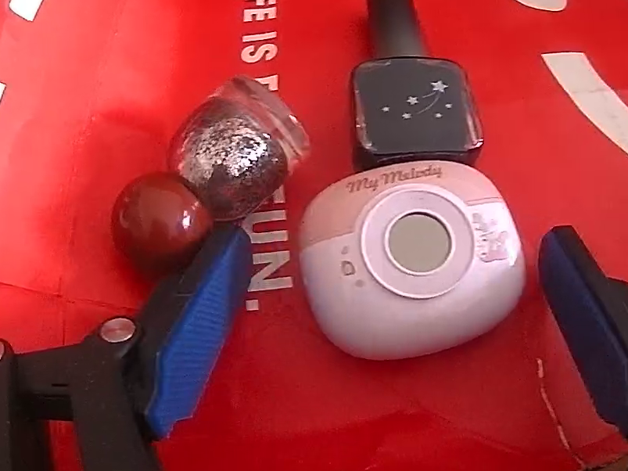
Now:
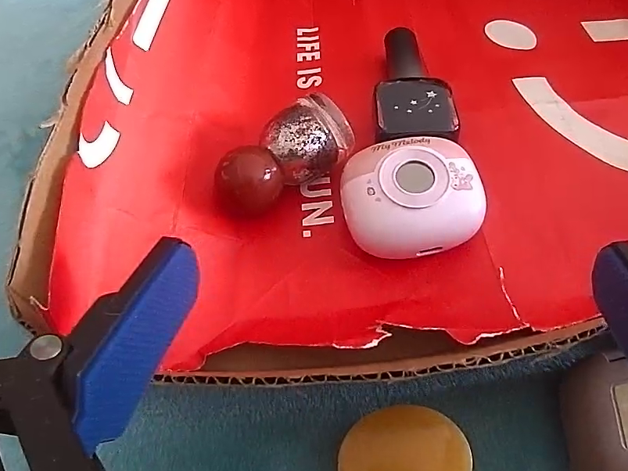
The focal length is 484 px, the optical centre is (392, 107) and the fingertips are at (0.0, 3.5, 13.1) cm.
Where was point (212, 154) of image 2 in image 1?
[113, 178]
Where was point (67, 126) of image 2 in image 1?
out of view
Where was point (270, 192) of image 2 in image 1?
[192, 241]
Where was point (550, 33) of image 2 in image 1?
out of view
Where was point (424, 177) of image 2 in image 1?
[433, 242]
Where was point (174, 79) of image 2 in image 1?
[68, 60]
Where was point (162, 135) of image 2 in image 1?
[44, 152]
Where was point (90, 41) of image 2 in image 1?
out of view
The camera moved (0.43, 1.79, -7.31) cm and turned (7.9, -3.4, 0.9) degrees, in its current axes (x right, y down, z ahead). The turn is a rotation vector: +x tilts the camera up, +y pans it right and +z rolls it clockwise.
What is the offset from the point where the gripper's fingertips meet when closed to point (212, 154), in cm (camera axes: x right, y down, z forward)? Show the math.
Same point in image 1: (113, 178)
Lens distortion: large, but it mostly cancels out here
Without the rotation = (113, 178) rotated by (-7.9, 3.4, -0.9) degrees = (144, 249)
Parallax in y = 249 - 154 = 95 px
Pixels from centre = 249 - 107 = 142 px
Depth = (focal length * move down - pixels from centre * move ahead) / parallax = (484 * 1.79 - 142 * (-7.31)) / 95 = (866.36 - (-1038.02)) / 95 = 1904.38 / 95 = 20.0 cm
Right of the camera ≈ -7.9 cm
Down from the camera ≈ 2.1 cm
Offset = (right, down, depth) - fingertips = (-7.9, 2.1, 20.0) - (0.0, 3.5, 13.1) = (-7.9, -1.4, 6.9) cm
Between the fingers? no
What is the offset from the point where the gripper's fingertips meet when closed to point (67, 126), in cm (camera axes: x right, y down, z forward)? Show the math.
Same point in image 1: out of view, so can't triangulate
Depth ≈ 13.5 cm
Right of the camera ≈ -10.8 cm
Down from the camera ≈ 0.6 cm
Offset = (right, down, depth) - fingertips = (-10.8, 0.6, 13.5) - (0.0, 3.5, 13.1) = (-10.8, -2.9, 0.4) cm
Between the fingers? no
